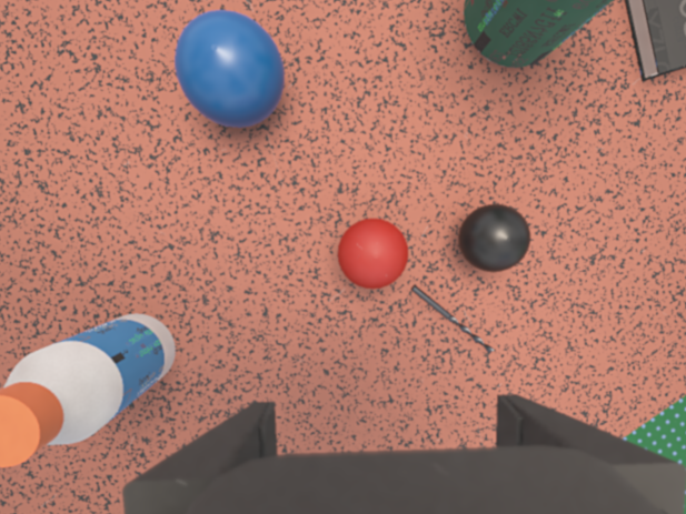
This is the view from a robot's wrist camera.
Question: At what distance from the camera does the bottle at pixel 68,390 appear?
Answer: Measured from the camera, the bottle at pixel 68,390 is 16.7 centimeters away.

Question: Camera distance of point 71,200?
Answer: The depth of point 71,200 is 24.3 centimeters.

Question: In three-dimensional space, how far apart are the ball at pixel 373,253 and the bottle at pixel 68,390?
Answer: The estimated distance from the bottle at pixel 68,390 to the ball at pixel 373,253 is 15.4 centimeters.

Question: Which one is closer up, the ball at pixel 373,253 or point 89,222?
Answer: In the depth comparison of the ball at pixel 373,253 and point 89,222, the closer one is the ball at pixel 373,253.

Question: What's the z-distance of point 150,11 from the camera?
Answer: The estimated depth of point 150,11 from the camera is 23.4 centimeters.

Question: How far away from the viewer does point 548,20 sit?
Answer: From the lens, point 548,20 is about 18.1 centimeters away.

Question: Distance of point 386,183 from the lens?
Answer: The camera sees point 386,183 at a depth of 24.2 centimeters.

Question: What distance separates point 630,155 from the camera?
Answer: Judging by eye, point 630,155 is 24.1 centimeters from the camera.

